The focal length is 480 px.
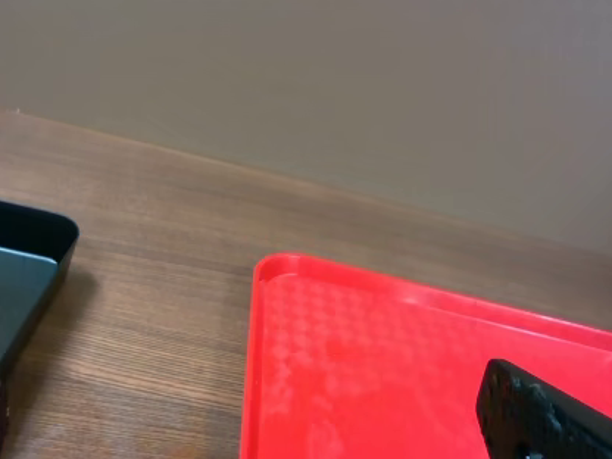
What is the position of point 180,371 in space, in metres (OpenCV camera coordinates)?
(-0.082, 0.092, 0.304)

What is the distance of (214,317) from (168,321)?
0.036m

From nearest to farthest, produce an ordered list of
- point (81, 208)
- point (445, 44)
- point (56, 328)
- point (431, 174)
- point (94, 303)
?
point (56, 328), point (94, 303), point (81, 208), point (445, 44), point (431, 174)

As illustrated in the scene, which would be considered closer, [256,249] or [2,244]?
[2,244]

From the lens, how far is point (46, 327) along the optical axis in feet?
0.970

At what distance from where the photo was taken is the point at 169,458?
25.4cm

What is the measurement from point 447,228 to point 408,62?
214 millimetres

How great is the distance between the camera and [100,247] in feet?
1.256

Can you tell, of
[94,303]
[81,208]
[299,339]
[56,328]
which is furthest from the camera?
[81,208]

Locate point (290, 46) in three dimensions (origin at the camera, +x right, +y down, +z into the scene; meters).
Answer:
(-0.018, -0.210, 0.544)

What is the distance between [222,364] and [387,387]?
0.120 m

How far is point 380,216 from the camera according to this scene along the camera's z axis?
1.985 ft

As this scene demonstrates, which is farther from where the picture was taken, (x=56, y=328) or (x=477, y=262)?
(x=477, y=262)

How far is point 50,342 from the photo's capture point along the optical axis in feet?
0.942

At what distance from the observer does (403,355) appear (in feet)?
1.284

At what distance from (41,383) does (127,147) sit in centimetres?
35.4

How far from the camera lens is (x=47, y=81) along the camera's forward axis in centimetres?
53.6

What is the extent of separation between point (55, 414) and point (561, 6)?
618mm

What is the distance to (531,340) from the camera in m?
0.471

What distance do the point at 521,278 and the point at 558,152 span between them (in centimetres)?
18.1

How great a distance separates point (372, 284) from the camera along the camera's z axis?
449mm

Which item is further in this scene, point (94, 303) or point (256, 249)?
point (256, 249)

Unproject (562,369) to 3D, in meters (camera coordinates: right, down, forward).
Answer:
(0.220, 0.122, 0.447)
